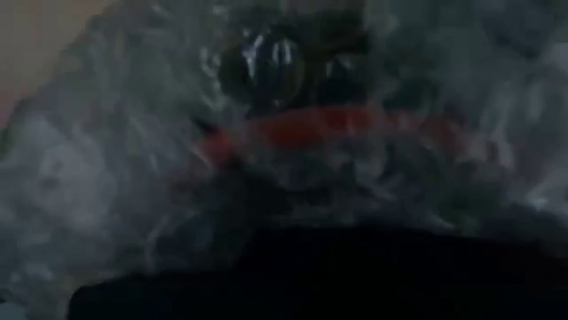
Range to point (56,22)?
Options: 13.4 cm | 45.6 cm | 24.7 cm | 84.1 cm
13.4 cm
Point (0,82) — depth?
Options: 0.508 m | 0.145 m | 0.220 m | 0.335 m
0.145 m
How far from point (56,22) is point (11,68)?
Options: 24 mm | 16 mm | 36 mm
36 mm
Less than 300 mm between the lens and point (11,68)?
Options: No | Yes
Yes
